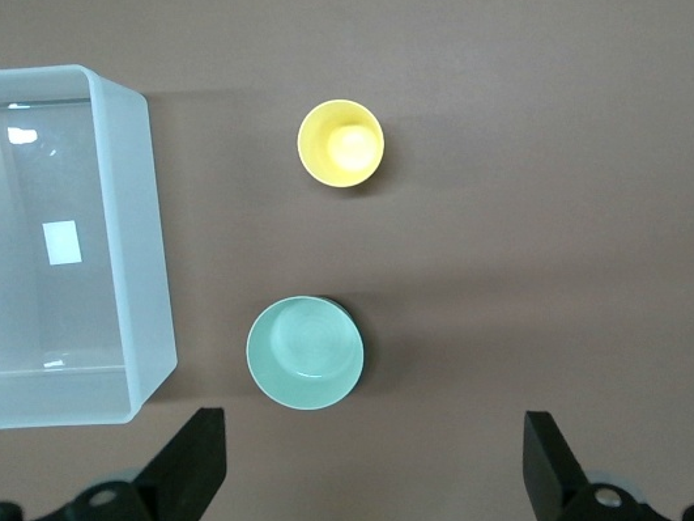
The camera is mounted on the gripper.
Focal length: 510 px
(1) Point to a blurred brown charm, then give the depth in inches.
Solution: Not found.
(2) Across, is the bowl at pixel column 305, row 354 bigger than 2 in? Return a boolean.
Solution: True
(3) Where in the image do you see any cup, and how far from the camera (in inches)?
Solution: column 340, row 145, 20.8 in
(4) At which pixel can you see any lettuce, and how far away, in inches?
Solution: Lettuce not visible.
